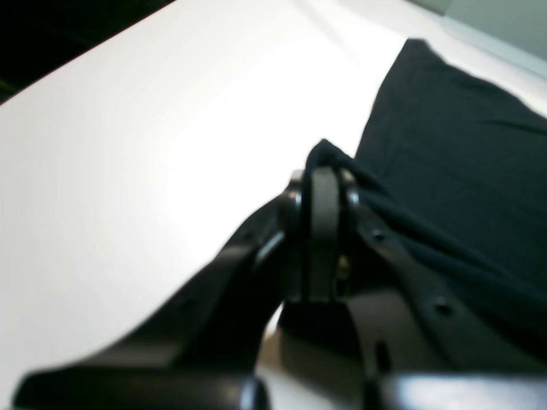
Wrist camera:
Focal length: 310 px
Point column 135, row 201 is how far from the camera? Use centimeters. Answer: 22.2 cm.
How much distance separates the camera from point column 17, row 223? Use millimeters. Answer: 204 mm.
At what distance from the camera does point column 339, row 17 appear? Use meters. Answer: 0.467 m.
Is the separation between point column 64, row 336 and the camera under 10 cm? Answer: No.
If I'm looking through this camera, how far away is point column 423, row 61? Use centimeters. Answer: 42.2 cm.
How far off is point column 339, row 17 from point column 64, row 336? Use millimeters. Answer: 507 mm.
